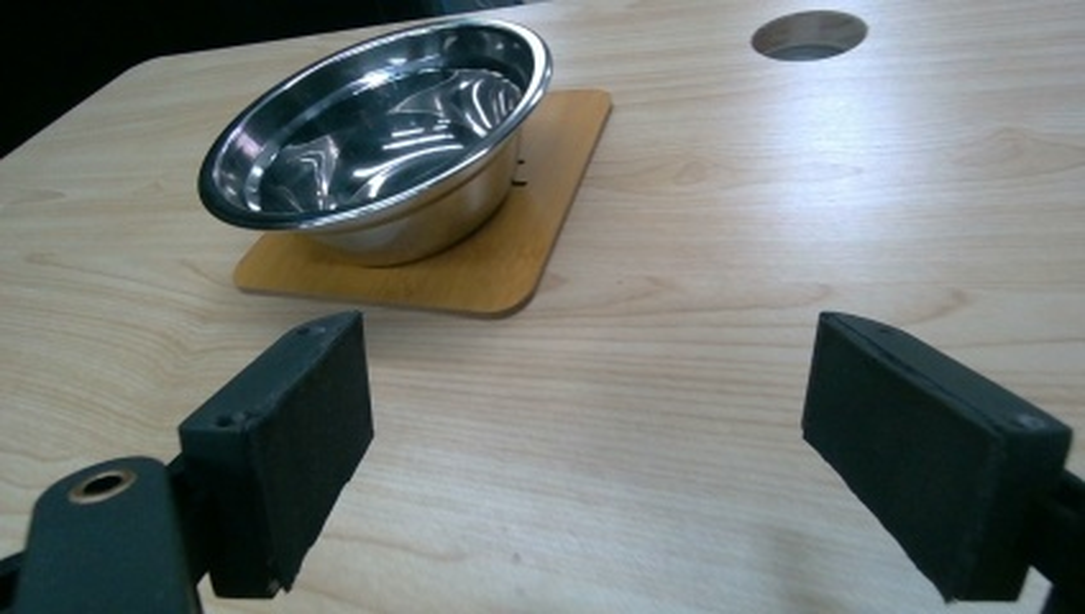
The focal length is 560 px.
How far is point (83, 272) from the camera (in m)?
0.278
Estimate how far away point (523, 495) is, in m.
0.146
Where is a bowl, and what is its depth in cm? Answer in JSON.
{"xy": [364, 159], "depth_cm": 24.9}
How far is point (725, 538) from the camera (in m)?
0.127
